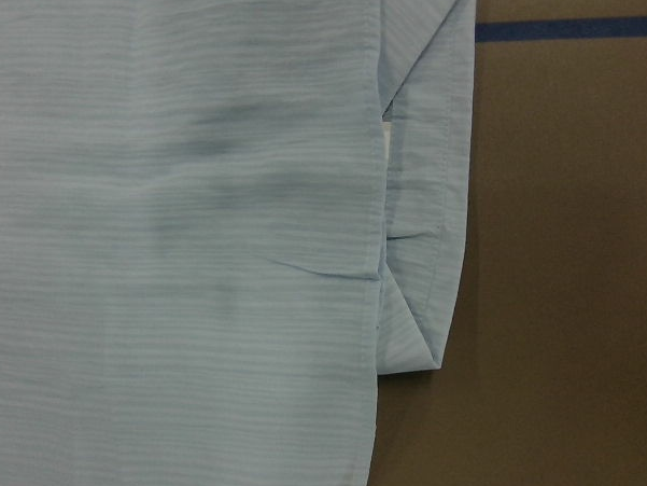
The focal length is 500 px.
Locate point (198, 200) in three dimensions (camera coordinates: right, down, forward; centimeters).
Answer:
(-7.0, -2.3, 27.7)

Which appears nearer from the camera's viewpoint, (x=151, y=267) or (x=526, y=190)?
(x=526, y=190)

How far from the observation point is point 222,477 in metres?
0.27

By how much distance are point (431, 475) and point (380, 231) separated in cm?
12.8

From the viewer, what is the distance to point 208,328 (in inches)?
10.85

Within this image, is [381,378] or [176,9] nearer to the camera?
[381,378]

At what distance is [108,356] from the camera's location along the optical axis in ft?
0.93

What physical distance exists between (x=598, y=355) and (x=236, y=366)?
0.604ft

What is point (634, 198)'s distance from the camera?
0.24 meters

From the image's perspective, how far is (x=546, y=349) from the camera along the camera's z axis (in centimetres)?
24.6

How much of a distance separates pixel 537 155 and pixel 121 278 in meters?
0.23

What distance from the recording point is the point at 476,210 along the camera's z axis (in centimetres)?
25.4

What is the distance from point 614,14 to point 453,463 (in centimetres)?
23.7

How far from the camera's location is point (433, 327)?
25.3cm

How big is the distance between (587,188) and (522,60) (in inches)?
2.81

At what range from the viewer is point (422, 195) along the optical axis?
256 mm

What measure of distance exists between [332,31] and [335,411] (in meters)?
0.20

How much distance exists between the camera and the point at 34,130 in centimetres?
30.1

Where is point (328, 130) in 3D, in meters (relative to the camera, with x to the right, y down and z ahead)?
(0.003, -0.059, 0.264)

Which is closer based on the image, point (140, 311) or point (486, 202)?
point (486, 202)

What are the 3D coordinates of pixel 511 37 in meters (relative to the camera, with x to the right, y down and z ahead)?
(0.095, -0.104, 0.253)
